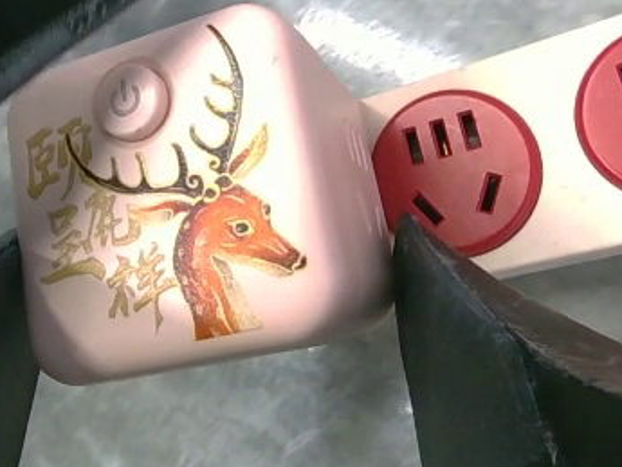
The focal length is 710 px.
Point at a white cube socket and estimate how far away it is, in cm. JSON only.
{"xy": [202, 219], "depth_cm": 10.9}
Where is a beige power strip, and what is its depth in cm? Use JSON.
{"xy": [586, 219], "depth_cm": 13.9}
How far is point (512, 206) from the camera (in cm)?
14.3
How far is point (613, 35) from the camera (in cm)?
14.3
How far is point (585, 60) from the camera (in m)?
0.144
